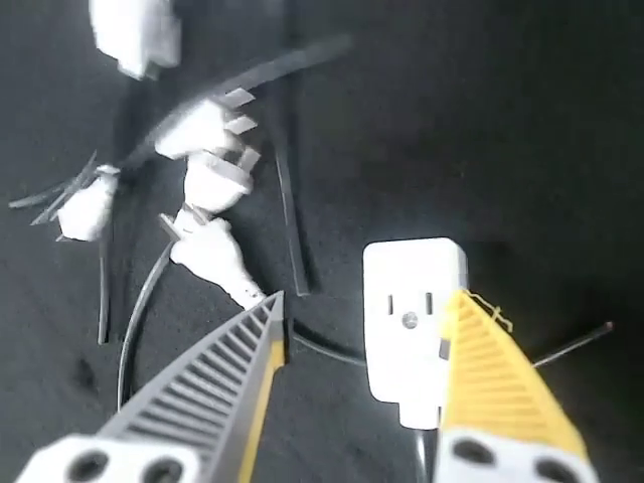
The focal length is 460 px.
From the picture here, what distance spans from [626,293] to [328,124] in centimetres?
11.7

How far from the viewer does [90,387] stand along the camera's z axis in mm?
241

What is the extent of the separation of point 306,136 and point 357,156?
0.082ft

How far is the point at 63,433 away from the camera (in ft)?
0.815

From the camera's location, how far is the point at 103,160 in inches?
9.62

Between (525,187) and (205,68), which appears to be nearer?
(525,187)

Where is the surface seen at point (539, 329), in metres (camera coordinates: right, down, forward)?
(0.072, 0.030, 0.145)

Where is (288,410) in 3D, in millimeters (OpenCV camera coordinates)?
(-9, 70, 185)

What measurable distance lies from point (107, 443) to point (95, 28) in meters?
0.249

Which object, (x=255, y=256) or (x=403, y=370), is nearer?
(x=403, y=370)

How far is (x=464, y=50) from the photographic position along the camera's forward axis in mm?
161

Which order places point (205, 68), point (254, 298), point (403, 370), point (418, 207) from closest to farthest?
point (403, 370) < point (418, 207) < point (254, 298) < point (205, 68)

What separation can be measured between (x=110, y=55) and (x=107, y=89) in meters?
0.018

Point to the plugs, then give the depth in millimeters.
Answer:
[213,181], 197 millimeters

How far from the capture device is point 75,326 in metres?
0.248

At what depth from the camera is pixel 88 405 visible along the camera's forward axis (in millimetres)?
240

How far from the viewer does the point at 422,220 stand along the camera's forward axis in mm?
164

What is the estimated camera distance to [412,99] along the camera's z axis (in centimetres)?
16.9
